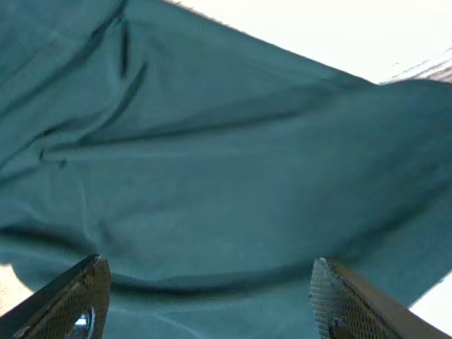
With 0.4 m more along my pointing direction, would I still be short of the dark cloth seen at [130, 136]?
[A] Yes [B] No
[B]
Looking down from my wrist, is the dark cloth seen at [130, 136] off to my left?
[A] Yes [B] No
[A]
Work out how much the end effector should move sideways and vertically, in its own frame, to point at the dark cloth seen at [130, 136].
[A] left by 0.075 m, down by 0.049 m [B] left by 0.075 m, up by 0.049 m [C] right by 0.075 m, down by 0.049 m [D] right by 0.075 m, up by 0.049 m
[A]
